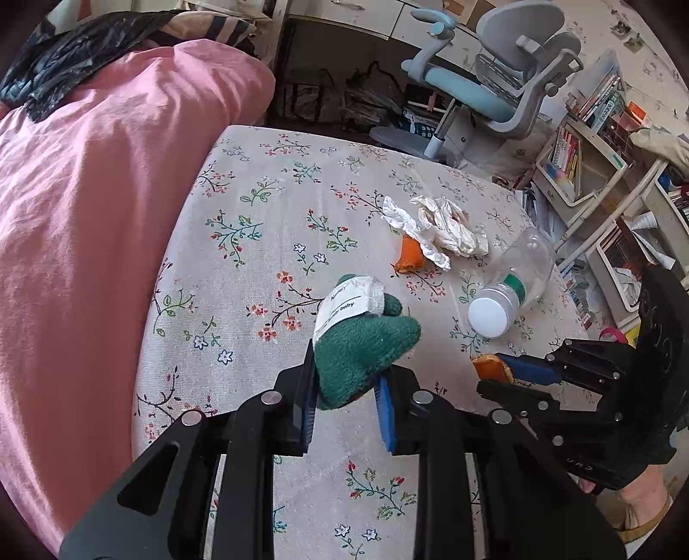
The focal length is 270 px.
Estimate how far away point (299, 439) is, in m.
0.066
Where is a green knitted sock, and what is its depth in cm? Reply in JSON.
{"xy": [362, 345], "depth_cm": 8.6}
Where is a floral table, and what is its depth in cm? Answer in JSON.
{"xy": [241, 267], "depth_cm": 17.8}
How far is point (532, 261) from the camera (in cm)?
20.5
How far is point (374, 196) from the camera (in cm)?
26.9
